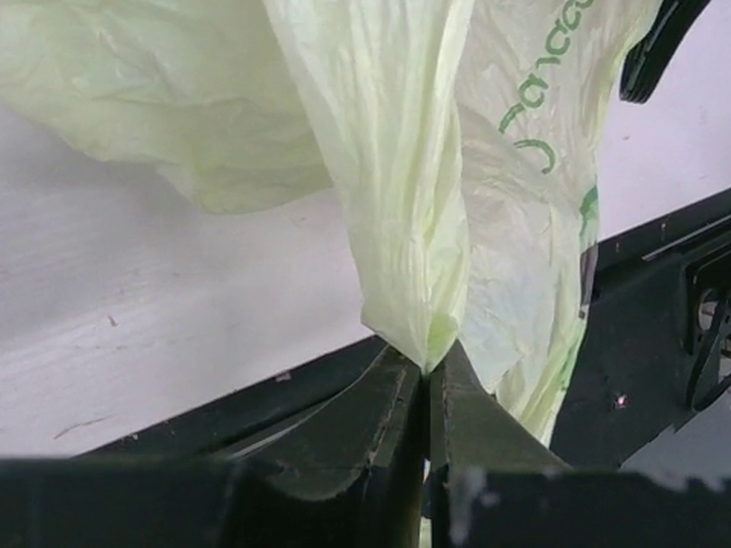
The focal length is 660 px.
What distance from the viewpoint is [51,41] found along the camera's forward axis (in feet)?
0.649

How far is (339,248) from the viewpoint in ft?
0.906

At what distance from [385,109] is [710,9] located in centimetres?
38.1

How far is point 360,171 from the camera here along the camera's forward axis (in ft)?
0.369

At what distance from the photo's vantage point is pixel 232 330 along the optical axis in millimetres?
258

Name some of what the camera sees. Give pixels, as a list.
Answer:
- film [418, 125]

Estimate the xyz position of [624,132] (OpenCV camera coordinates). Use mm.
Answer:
(152, -83, 368)

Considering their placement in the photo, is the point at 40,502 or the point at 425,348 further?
the point at 425,348

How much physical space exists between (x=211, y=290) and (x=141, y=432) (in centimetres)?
5.6

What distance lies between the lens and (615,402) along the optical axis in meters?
0.411

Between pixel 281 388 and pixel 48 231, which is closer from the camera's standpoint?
pixel 48 231

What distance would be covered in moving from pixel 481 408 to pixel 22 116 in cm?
17.4

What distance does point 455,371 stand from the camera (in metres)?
0.113

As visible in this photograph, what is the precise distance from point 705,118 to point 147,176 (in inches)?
14.16

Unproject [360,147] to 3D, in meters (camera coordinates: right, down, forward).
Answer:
(0.000, -0.021, 0.112)

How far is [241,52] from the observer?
20.6 centimetres

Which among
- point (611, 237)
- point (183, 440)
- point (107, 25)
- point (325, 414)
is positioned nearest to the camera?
point (325, 414)

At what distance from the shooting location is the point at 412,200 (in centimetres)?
11.2
